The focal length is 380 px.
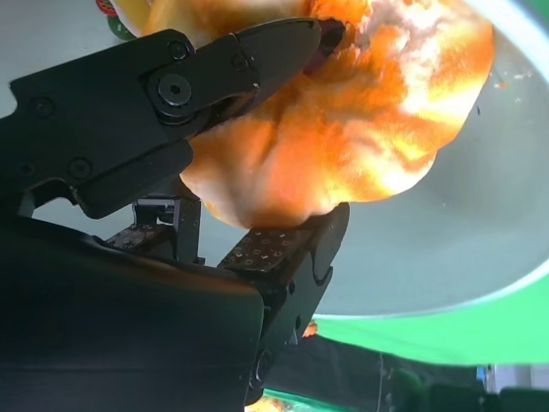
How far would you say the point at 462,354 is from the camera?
1.799 ft

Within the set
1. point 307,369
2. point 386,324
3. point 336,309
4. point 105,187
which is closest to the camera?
point 105,187

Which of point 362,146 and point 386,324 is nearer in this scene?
point 362,146

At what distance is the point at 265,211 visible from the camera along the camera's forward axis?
11.2 centimetres

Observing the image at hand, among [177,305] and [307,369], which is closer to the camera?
[177,305]

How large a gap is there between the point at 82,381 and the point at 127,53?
5.8 cm

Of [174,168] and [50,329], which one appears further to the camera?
[174,168]

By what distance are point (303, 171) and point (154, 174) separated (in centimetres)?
4.5

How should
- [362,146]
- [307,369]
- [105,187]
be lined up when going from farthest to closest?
[307,369] > [362,146] > [105,187]

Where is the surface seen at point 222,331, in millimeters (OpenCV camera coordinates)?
(-9, 22, 68)

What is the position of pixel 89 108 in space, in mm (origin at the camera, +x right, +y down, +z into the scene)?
(-34, -18, 69)

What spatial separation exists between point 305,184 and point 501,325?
1.394ft

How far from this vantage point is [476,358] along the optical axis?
0.554m

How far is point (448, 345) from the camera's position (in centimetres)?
52.7

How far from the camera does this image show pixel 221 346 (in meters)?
0.067

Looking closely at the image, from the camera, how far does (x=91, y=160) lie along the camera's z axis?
6.9 cm

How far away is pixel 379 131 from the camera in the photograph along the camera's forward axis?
104mm

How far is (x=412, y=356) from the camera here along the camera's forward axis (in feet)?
2.000

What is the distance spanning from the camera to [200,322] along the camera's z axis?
6.5 cm

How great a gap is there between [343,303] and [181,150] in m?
0.143

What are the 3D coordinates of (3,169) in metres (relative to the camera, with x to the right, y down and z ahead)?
(-0.045, -0.006, 0.062)

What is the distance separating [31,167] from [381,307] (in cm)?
16.4

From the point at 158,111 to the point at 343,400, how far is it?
960 mm
